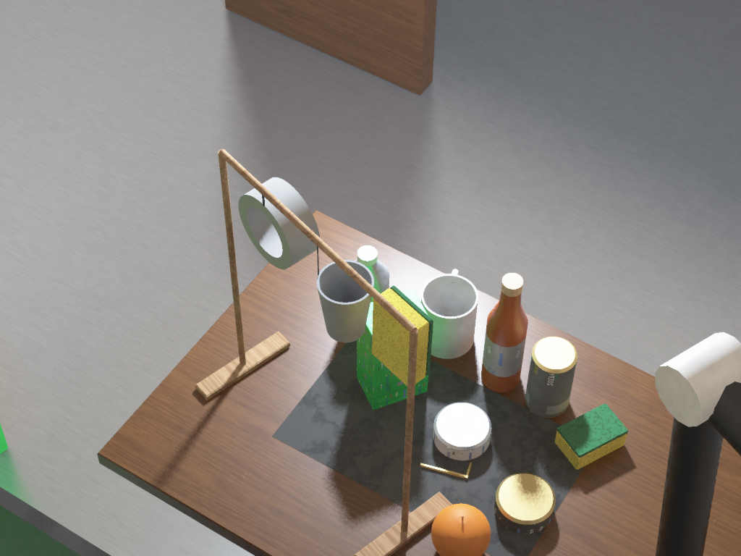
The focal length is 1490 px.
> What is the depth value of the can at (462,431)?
7.1 feet or so.
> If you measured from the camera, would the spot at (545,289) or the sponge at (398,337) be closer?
I'd say the sponge at (398,337).
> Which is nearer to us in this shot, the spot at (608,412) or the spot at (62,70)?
The spot at (608,412) is in front.
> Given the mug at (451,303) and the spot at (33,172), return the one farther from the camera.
The spot at (33,172) is the farther one.
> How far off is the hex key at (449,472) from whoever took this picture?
Approximately 7.1 feet.
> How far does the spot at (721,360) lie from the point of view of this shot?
Approximately 5.1 feet.
